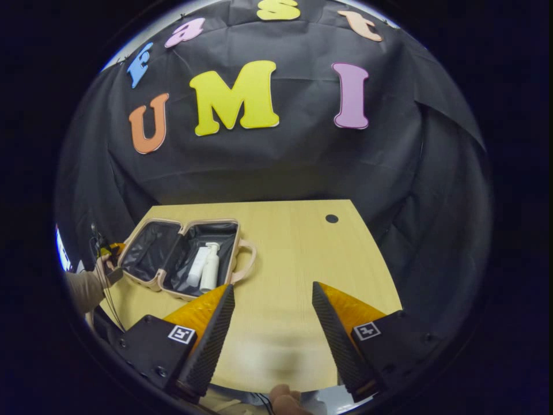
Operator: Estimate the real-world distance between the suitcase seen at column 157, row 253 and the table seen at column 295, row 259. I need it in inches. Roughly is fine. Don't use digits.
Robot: eighteen inches
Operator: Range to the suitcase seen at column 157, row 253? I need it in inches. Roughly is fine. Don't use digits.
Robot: twenty-one inches
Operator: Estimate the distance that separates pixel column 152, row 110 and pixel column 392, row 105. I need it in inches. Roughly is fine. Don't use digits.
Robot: forty-one inches
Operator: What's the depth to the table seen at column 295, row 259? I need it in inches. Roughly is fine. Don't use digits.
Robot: twenty-two inches
